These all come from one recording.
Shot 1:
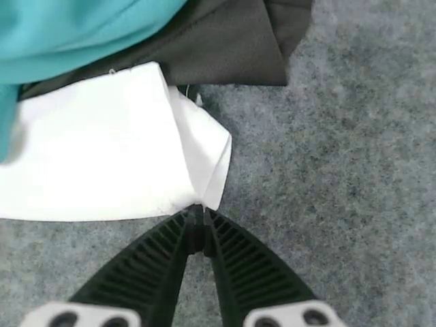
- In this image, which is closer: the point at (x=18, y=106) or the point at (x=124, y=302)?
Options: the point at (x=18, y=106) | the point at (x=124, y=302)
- the point at (x=124, y=302)
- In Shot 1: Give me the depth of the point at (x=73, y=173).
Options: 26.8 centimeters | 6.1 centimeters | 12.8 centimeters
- 12.8 centimeters
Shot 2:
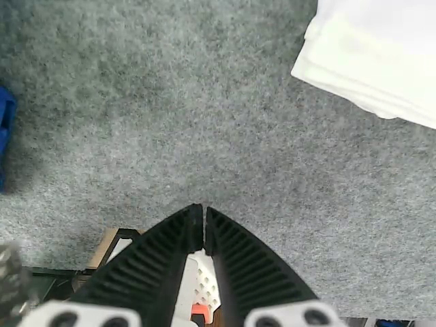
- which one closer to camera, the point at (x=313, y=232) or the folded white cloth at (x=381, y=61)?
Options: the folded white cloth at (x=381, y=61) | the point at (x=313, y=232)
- the folded white cloth at (x=381, y=61)
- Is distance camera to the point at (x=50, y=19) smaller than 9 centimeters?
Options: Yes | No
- No
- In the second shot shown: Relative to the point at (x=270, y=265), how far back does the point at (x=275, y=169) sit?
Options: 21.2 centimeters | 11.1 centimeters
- 11.1 centimeters
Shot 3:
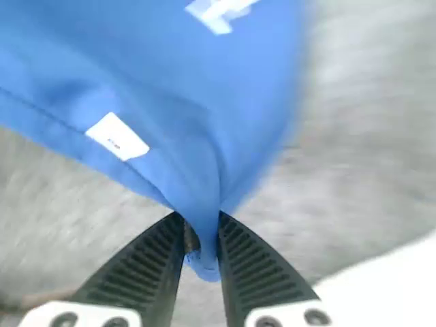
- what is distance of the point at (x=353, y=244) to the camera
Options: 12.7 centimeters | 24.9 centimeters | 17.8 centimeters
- 24.9 centimeters
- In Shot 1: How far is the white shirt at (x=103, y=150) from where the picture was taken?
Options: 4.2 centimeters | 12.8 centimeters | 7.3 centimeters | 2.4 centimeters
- 12.8 centimeters
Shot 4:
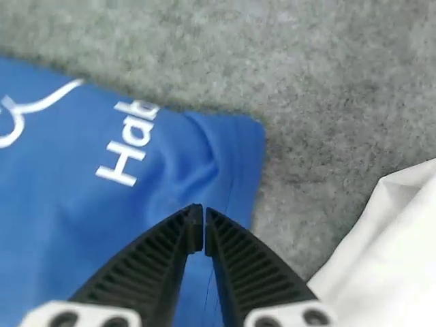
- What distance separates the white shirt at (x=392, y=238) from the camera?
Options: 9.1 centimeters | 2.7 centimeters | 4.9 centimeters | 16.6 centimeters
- 16.6 centimeters
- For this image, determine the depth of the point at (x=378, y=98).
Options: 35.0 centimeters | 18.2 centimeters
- 18.2 centimeters
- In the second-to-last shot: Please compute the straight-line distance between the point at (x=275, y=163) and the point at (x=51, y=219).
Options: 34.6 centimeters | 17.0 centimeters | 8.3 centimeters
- 17.0 centimeters
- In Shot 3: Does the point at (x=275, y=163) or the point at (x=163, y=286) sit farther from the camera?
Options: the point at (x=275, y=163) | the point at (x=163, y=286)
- the point at (x=275, y=163)
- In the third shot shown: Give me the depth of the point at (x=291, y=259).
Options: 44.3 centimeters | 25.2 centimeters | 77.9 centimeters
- 25.2 centimeters
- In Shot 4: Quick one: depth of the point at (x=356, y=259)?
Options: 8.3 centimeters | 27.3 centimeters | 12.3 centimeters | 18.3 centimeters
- 18.3 centimeters
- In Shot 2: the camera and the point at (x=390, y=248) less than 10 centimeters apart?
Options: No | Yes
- No
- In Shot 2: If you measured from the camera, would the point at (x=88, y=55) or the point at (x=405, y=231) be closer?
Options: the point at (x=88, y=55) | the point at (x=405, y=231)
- the point at (x=88, y=55)
